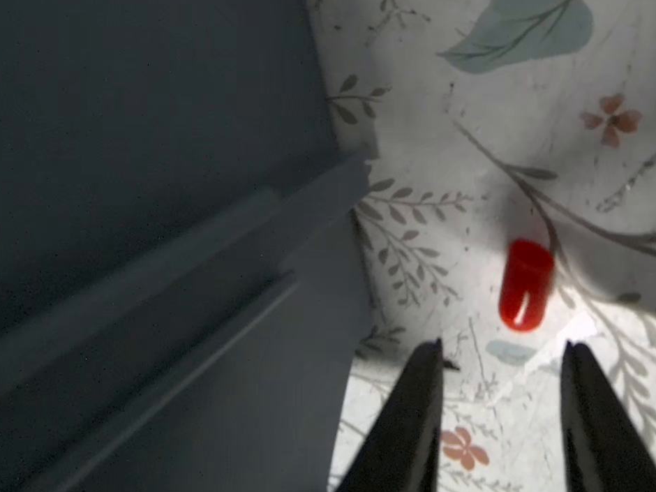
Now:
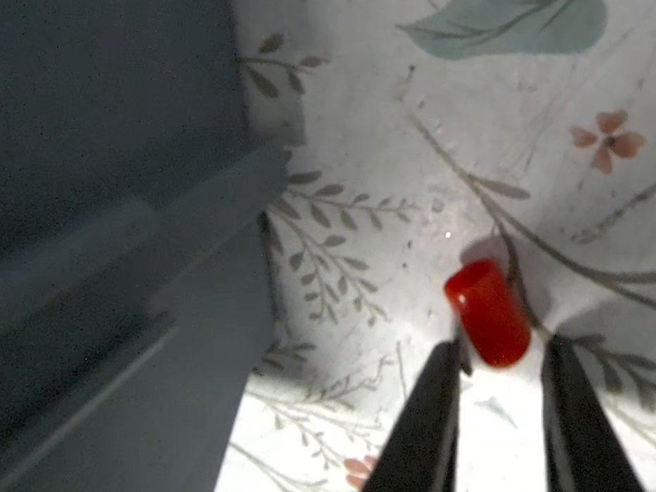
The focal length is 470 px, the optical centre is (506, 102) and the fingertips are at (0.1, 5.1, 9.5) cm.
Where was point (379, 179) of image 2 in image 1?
[438, 178]
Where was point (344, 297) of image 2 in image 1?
[423, 283]
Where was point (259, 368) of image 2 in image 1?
[363, 352]
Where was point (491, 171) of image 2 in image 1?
[523, 159]
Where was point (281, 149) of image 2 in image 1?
[363, 163]
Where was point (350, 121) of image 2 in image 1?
[411, 134]
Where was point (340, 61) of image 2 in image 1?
[399, 87]
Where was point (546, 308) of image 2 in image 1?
[585, 273]
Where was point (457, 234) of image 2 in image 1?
[504, 217]
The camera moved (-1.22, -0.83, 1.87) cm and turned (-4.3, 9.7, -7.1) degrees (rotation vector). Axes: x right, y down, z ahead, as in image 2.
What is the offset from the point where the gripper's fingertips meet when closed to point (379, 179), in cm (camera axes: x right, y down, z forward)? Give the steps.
Match in image 1: (438, 178)
Lens distortion: small
With the camera's turn undone = (438, 178) rotated by (4.3, -9.7, 7.1) degrees = (348, 130)
Disparity in y = 130 − 179 = -49 px
Pixels from centre = 130 − 102 = 28 px
Depth = (focal length × move down − pixels from centre × move ahead) / disparity = (470 × (-0.83) − 28 × 1.87) / (-49) = (-390.1 − 52.36) / (-49) = -442.46 / (-49) = 9.0 cm
Right of the camera = (x − centre x) × depth / focal length = (379 − 506) × 9.0 / 470 = -2.4 cm
Down from the camera = (y − centre y) × depth / focal length = (179 − 102) × 9.0 / 470 = 1.5 cm
Offset = (right, down, depth) − fingertips = (-2.4, 1.5, 9.0) − (0.1, 5.1, 9.5) = (-2.5, -3.6, -0.5) cm
Between the fingers? no
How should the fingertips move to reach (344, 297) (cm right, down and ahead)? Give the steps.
Match in image 1: (423, 283)
Lens distortion: small
With the camera's turn undone = (423, 283) rotated by (4.3, -9.7, 7.1) degrees = (320, 235)
Disparity in y = 235 − 297 = -62 px
Pixels from centre = 235 − 102 = 133 px
Depth = (focal length × move down − pixels from centre × move ahead) / disparity = (470 × (-0.83) − 133 × 1.87) / (-62) = (-390.1 − 248.71) / (-62) = -638.81 / (-62) = 10.3 cm
Right of the camera ≈ -3.6 cm
Down from the camera ≈ 4.0 cm
Offset = (right, down, depth) − fingertips = (-3.6, 4.0, 10.3) − (0.1, 5.1, 9.5) = (-3.7, -1.1, 0.8) cm
Between the fingers? maybe
